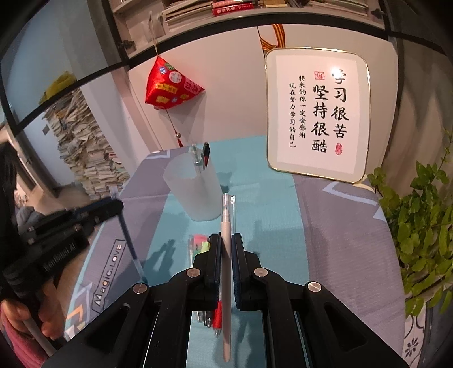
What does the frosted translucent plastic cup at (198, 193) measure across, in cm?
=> Somewhere near 6.9 centimetres.
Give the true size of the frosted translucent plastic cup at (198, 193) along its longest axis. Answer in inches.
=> That's around 4.4 inches.
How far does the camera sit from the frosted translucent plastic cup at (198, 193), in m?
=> It's roughly 0.242 metres from the lens.
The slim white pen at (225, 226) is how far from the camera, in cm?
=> 12.5 centimetres.
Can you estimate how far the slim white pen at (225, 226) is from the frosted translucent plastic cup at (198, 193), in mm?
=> Estimated: 126 millimetres.
